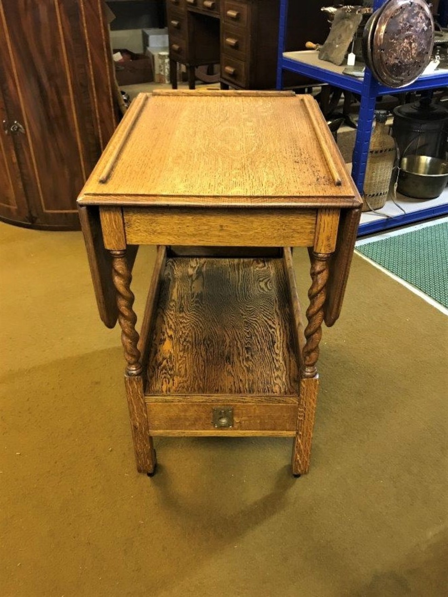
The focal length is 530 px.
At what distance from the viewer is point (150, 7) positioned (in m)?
4.59

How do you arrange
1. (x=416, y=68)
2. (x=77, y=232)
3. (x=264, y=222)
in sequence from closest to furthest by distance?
(x=264, y=222) < (x=416, y=68) < (x=77, y=232)

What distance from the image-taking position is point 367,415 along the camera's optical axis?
1.58 meters

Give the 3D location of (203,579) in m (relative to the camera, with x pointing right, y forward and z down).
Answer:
(-0.05, 1.17, 0.63)

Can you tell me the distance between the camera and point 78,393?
166 cm

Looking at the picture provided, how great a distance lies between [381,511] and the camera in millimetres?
1320

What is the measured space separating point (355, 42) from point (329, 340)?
1369 mm

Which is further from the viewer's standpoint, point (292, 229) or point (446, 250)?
point (446, 250)

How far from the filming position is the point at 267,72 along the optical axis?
2.95 metres

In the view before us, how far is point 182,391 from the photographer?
50.3 inches

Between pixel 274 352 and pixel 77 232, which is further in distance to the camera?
pixel 77 232

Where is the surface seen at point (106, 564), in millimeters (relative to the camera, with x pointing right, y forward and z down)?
(-268, 1204, 610)

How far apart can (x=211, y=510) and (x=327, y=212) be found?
80 centimetres

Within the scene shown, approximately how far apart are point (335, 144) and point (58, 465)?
110cm

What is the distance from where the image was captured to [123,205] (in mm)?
977

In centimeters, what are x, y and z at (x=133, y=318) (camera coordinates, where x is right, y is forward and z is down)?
(-20, 115, 4)

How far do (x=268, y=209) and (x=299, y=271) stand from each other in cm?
130

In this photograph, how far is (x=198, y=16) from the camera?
3.62 metres

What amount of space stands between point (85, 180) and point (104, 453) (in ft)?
4.66

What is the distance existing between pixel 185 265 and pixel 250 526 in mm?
846

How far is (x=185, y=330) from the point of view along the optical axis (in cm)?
148

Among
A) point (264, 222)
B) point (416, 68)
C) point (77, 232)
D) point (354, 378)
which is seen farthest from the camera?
point (77, 232)

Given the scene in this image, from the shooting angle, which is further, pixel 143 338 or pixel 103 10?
pixel 103 10
